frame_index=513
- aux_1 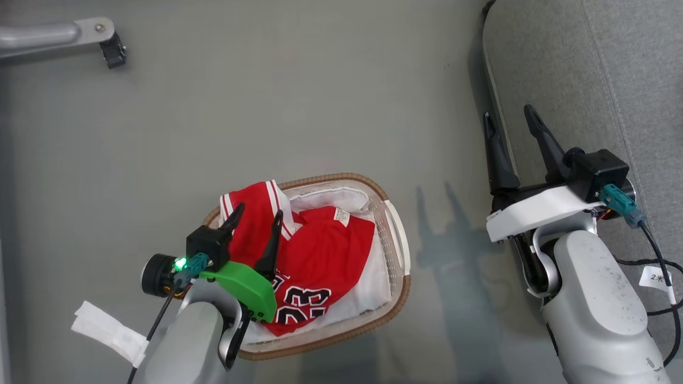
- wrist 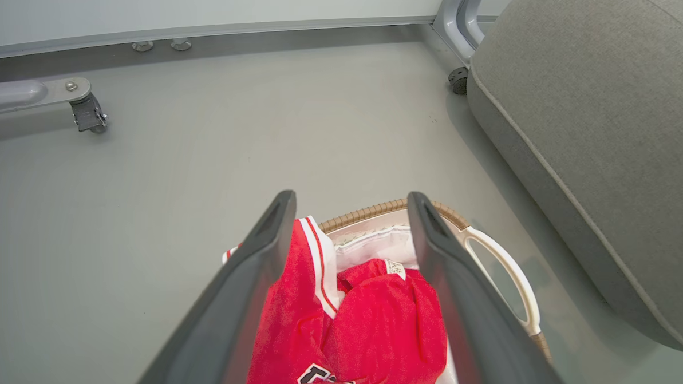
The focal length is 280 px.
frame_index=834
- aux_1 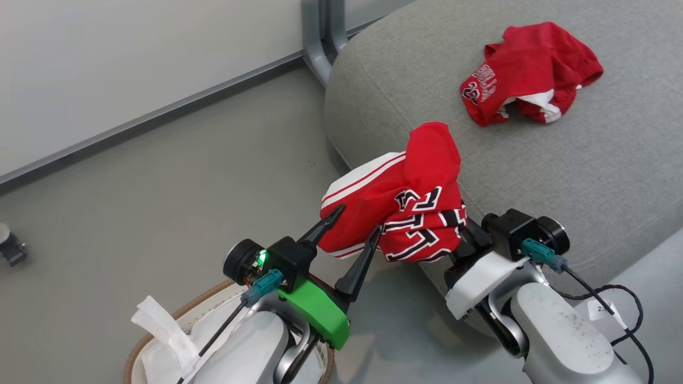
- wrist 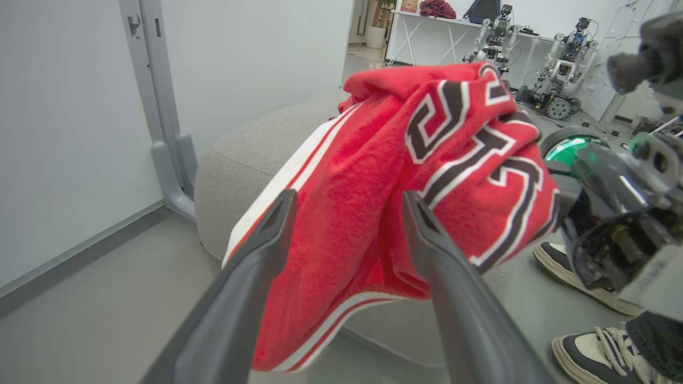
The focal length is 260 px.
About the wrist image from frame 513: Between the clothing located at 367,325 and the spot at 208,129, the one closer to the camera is the clothing located at 367,325.
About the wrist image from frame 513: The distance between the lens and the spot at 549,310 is 43.4 cm.
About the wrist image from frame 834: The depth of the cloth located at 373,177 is 10.8 cm.
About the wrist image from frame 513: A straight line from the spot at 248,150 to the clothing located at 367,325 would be 33.4 cm long.
